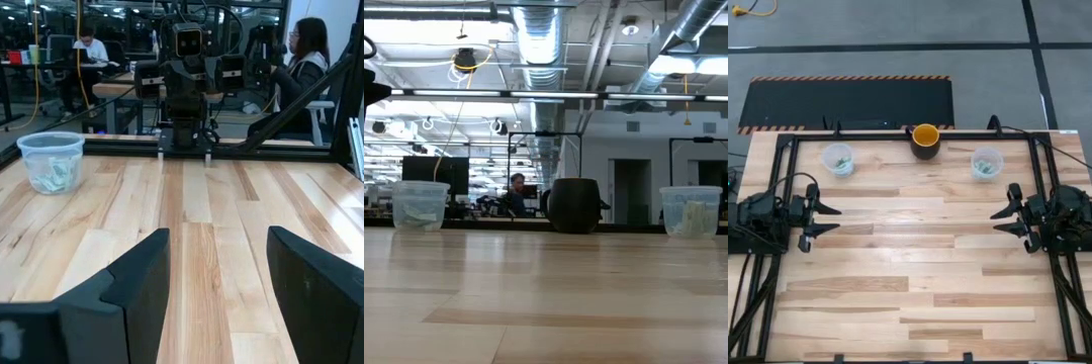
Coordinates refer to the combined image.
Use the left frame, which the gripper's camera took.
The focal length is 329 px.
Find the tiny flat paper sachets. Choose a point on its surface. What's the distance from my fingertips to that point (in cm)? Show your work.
Where the fingertips would meet: pixel (222, 242), depth ~ 11.0 cm
Tiny flat paper sachets: pixel (54, 174), depth ~ 53.2 cm
Ahead = object depth - fingertip depth = 53.2 - 11.0 = 42.2 cm
Right of the fingertips ~ -23.6 cm
Down from the fingertips ~ -3.6 cm
Total distance = sqrt(ahead**2 + right**2 + down**2) = sqrt(42.2**2 + (-23.6)**2 + (-3.6)**2) = 48.5 cm
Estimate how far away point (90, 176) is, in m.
0.634
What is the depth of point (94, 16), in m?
3.802
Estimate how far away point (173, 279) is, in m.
0.364
